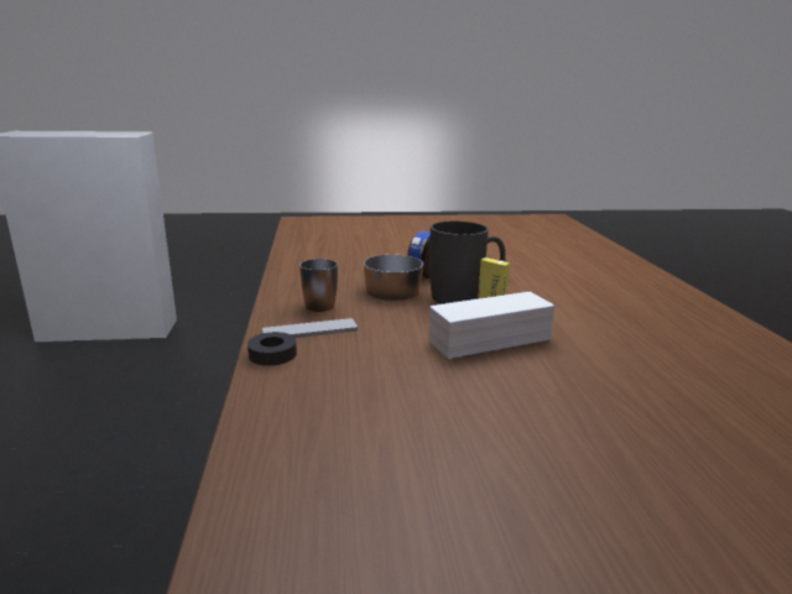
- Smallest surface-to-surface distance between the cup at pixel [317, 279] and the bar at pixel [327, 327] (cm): 5.2 cm
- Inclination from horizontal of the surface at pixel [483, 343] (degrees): 90 deg
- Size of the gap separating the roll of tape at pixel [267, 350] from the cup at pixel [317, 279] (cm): 12.1 cm
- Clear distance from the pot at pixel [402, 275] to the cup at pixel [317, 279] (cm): 6.0 cm
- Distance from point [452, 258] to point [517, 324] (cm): 17.2 cm
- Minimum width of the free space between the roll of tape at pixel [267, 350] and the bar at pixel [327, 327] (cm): 1.2 cm
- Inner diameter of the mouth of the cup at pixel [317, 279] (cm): 5.7 cm
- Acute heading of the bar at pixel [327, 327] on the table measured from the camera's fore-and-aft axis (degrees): 72 deg
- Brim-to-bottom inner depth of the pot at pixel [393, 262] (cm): 4.8 cm
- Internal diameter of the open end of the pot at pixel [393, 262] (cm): 10.0 cm
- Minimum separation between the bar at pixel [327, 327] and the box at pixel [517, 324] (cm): 10.7 cm
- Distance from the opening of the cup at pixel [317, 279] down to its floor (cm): 6.8 cm
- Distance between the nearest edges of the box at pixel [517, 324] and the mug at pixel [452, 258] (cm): 9.5 cm
